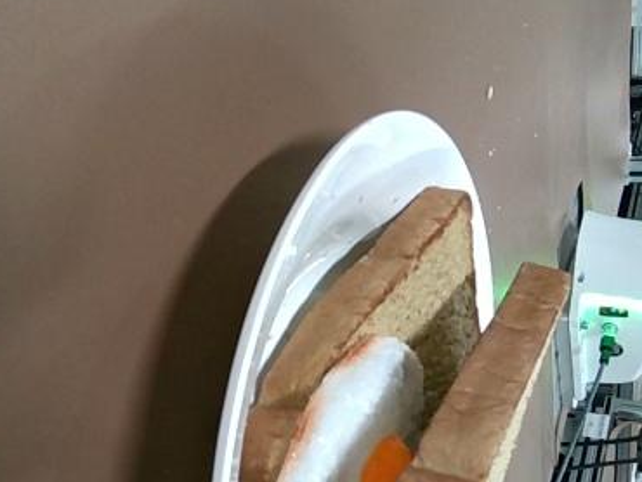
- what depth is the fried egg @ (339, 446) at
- Somewhere near 172 millimeters.
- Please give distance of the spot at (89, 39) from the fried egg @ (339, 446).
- About 114 millimeters apart.
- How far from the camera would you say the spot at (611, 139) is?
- About 1074 millimeters from the camera.
